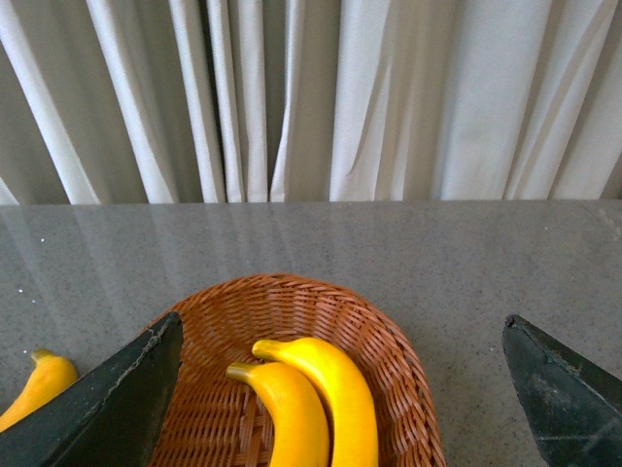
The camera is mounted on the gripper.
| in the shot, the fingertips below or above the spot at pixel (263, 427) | Above. |
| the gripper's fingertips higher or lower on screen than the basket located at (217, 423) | Higher. |
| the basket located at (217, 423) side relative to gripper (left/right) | Left. |
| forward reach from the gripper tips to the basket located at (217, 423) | 121 millimetres. |
